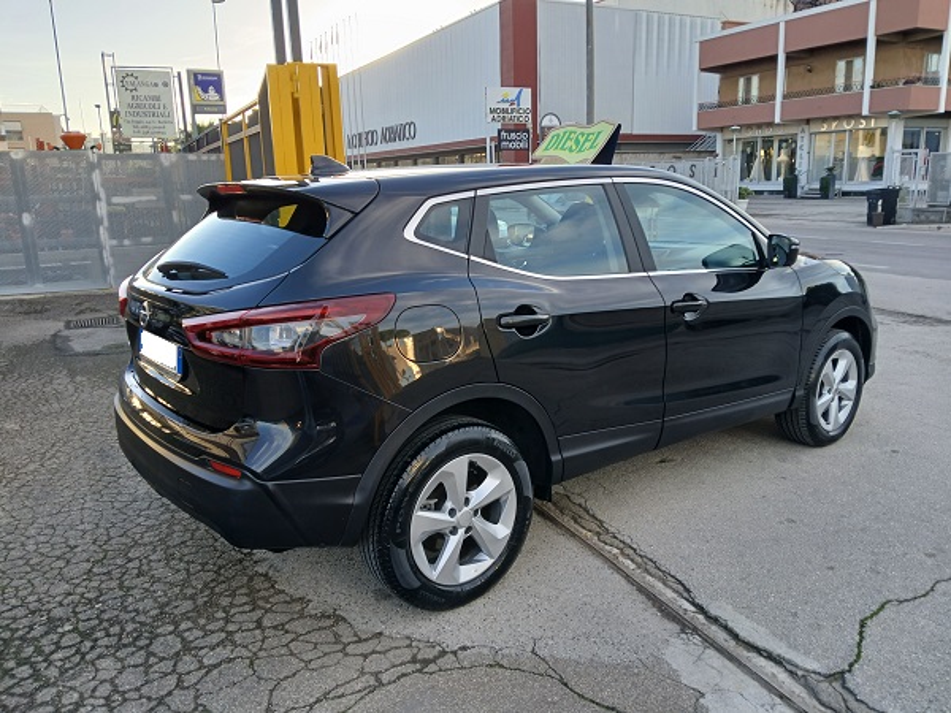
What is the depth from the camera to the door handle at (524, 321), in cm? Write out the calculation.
Edge pixels: (498, 321), (550, 320)
Actual span across the line of sight ≈ 18.3 cm
Apparent span = √((550 − 498)² + (321 − 320)²) = 52 px
Focal length ≈ 710 px
Distance from the camera = focal length × actual span ÷ apparent span = 710 × 18.3 ÷ 52 = 249.9 cm
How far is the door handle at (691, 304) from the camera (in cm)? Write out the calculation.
Edge pixels: (670, 306), (708, 306)
Actual span across the line of sight ≈ 16.6 cm
Apparent span = 708 − 670 = 38 px
Distance from the camera = focal length × actual span ÷ apparent span = 710 × 16.6 ÷ 38 = 310.2 cm
